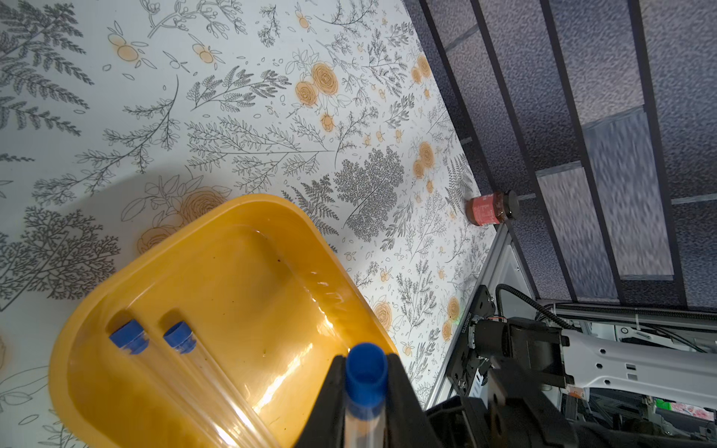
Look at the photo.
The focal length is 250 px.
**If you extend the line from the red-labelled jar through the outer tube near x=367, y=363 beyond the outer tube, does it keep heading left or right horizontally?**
left

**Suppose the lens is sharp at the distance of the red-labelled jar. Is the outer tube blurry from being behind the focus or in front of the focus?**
in front of the focus

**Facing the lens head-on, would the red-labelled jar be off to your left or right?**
left

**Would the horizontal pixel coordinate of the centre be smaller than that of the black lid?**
yes

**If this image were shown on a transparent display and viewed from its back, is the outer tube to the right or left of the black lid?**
right

